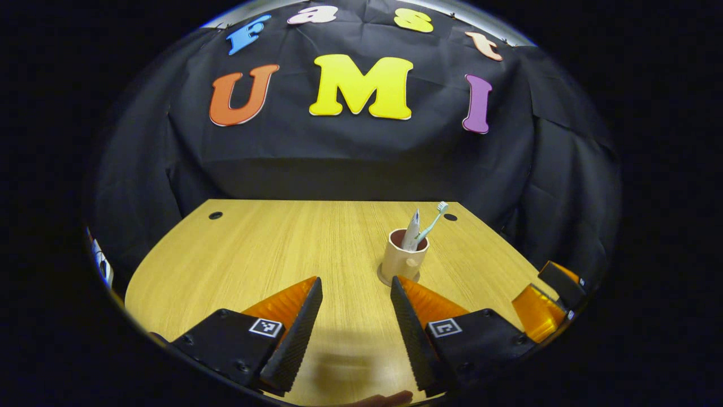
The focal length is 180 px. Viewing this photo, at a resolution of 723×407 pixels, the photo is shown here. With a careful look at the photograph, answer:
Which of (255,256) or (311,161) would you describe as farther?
(311,161)

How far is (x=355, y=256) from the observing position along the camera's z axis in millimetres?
344

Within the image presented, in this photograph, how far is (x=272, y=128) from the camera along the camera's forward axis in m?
0.43

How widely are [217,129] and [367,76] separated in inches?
18.91

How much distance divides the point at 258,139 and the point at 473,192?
759 mm

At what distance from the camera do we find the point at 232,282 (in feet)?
0.76

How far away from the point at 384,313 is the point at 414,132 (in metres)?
0.51

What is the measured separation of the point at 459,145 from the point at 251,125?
2.157 ft

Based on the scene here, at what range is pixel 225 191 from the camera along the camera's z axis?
1.556ft

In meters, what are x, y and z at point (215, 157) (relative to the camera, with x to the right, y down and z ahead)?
(-0.456, -0.169, 0.413)

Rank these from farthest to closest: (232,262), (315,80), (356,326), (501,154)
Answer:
(501,154)
(315,80)
(232,262)
(356,326)

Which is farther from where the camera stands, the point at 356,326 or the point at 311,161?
the point at 311,161

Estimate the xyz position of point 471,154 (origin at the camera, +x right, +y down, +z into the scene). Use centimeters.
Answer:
(39.0, -20.1, 53.4)

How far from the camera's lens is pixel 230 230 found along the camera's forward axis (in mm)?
367

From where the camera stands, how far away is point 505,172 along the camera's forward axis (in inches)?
21.64

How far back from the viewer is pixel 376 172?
0.53 m

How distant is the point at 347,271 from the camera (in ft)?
1.00

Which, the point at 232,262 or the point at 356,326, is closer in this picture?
the point at 356,326

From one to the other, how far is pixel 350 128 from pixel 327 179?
0.18 m

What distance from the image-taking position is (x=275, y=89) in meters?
0.37

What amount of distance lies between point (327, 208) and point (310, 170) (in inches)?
5.29

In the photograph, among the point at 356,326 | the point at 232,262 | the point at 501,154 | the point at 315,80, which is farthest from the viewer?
the point at 501,154

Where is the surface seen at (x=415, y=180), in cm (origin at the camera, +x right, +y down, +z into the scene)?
(17.1, -8.2, 55.3)
